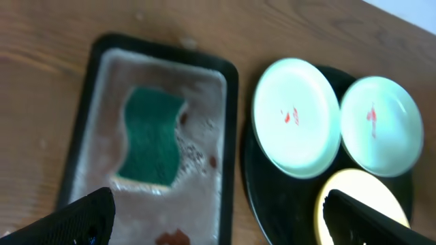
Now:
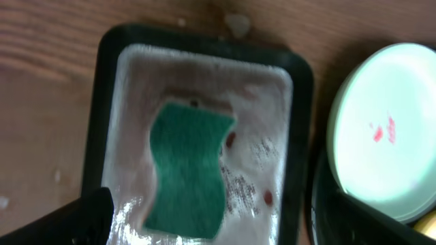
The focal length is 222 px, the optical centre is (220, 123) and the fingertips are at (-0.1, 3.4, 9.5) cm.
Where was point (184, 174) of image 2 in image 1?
[149, 135]
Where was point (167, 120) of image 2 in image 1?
[137, 99]
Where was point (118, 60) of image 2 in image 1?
[102, 59]
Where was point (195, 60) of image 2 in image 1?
[158, 63]
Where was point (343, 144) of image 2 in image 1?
[262, 122]
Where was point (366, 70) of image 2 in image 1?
[270, 74]
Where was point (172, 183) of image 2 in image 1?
[140, 143]
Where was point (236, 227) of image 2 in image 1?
[189, 183]
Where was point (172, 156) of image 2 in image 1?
[140, 124]
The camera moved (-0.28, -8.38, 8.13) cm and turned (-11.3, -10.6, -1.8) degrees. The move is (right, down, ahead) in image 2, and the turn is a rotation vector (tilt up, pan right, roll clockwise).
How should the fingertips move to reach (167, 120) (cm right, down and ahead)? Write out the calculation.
Match in image 1: (137, 99)
Lens distortion: small
With the camera's turn undone = (137, 99) rotated by (11.3, 10.6, 1.8) degrees = (180, 53)
Shift in y = 53 − 120 = -67 px
Pixels from centre = 53 − 123 = -70 px
Depth = (focal length × move down − pixels from centre × move ahead) ÷ shift = (222 × (-8.38) − (-70) × 8.13) ÷ (-67) = (-1860.36 − (-569.1)) ÷ (-67) = -1291.26 ÷ (-67) = 19.3 cm
Right of the camera = (x − centre x) × depth ÷ focal length = (167 − 220) × 19.3 ÷ 222 = -4.6 cm
Down from the camera = (y − centre y) × depth ÷ focal length = (120 − 123) × 19.3 ÷ 222 = -0.3 cm
From the fingertips = (right, down, depth) − fingertips = (-4.6, -0.3, 19.3) − (-0.1, 3.4, 9.5) = (-4.5, -3.7, 9.8) cm
If I closed now, would that point be between the fingertips? no
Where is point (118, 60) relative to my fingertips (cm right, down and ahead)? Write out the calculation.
Match in image 1: (102, 59)
Lens distortion: small
With the camera's turn undone = (102, 59) rotated by (11.3, 10.6, 1.8) degrees = (146, 12)
Shift in y = 12 − 60 = -48 px
Pixels from centre = 12 − 123 = -111 px
Depth = (focal length × move down − pixels from centre × move ahead) ÷ shift = (222 × (-8.38) − (-111) × 8.13) ÷ (-48) = (-1860.36 − (-902.43)) ÷ (-48) = -957.93 ÷ (-48) = 20.0 cm
Right of the camera = (x − centre x) × depth ÷ focal length = (118 − 220) × 20.0 ÷ 222 = -9.2 cm
Down from the camera = (y − centre y) × depth ÷ focal length = (60 − 123) × 20.0 ÷ 222 = -5.7 cm
From the fingertips = (right, down, depth) − fingertips = (-9.2, -5.7, 20.0) − (-0.1, 3.4, 9.5) = (-9.1, -9.1, 10.5) cm
If I closed now, would that point be between the fingertips? no
